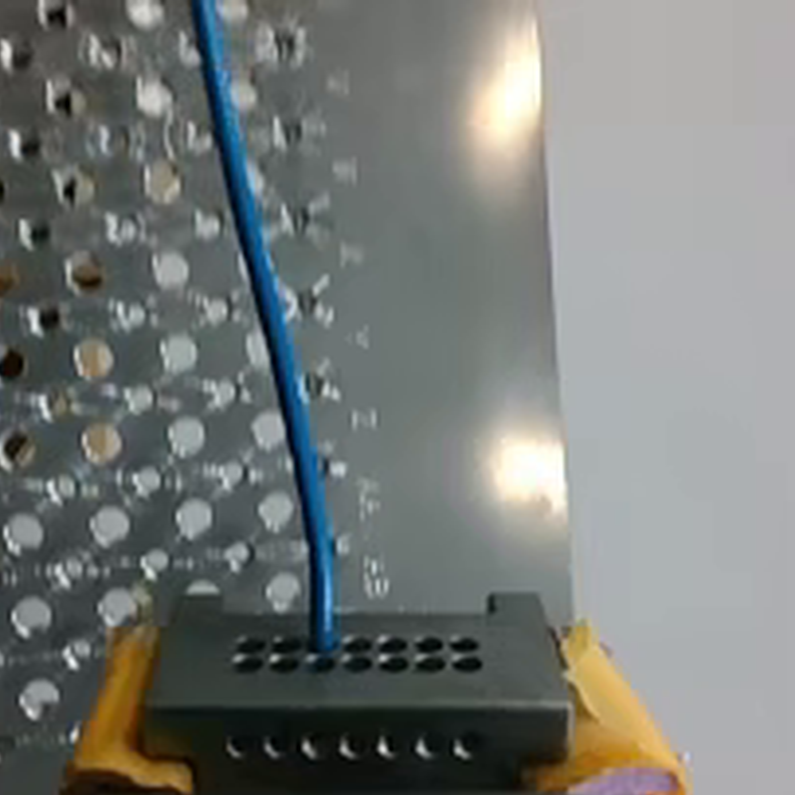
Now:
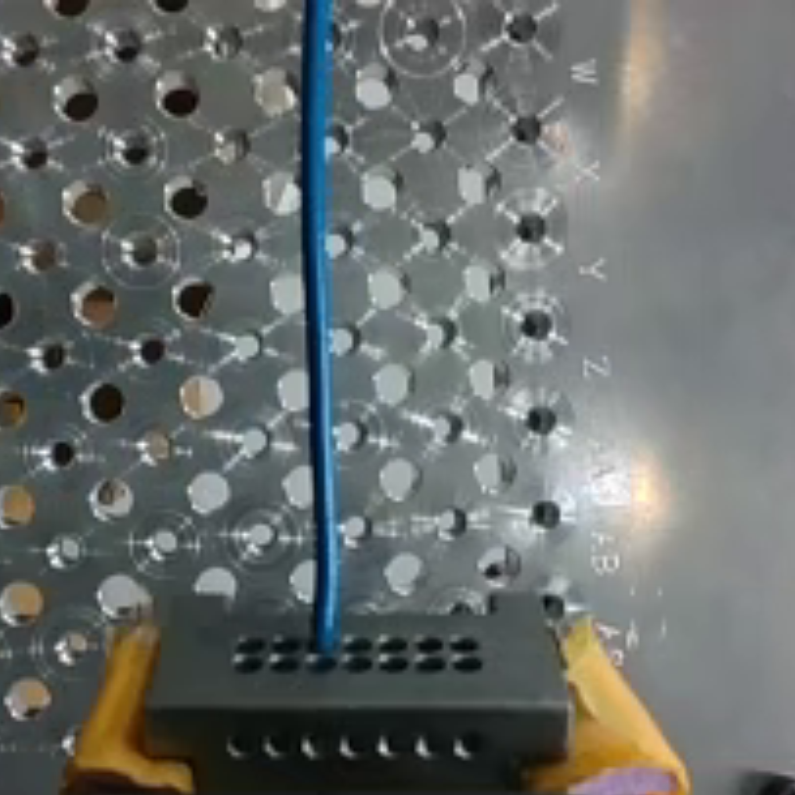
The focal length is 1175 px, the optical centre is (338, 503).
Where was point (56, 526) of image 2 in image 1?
out of view
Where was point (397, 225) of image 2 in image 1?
[186, 297]
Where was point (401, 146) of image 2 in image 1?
[187, 229]
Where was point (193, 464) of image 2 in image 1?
[8, 509]
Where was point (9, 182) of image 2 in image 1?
out of view
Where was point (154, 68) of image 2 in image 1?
out of view
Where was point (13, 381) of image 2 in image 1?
out of view
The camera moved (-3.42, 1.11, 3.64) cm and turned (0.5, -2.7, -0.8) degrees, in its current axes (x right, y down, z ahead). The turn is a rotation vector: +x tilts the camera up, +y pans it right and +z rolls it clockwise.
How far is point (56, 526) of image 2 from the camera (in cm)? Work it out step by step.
Match in image 1: out of view, so can't triangulate
Depth by eye ≈ 24.2 cm
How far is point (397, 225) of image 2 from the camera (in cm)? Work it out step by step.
Match in image 1: (186, 297)
Lens distortion: small
Without the rotation = (186, 297) rotated by (-0.5, 2.7, 0.8) degrees = (245, 307)
Parallax in x = 245 − 397 = -152 px
Pixels from centre = 245 − 338 = -93 px
Depth = (focal length × move right − pixels from centre × move ahead) ÷ parallax = (1175 × (-3.42) − (-93) × 3.64) ÷ (-152) = (-4018.5 − (-338.52)) ÷ (-152) = -3679.98 ÷ (-152) = 24.2 cm
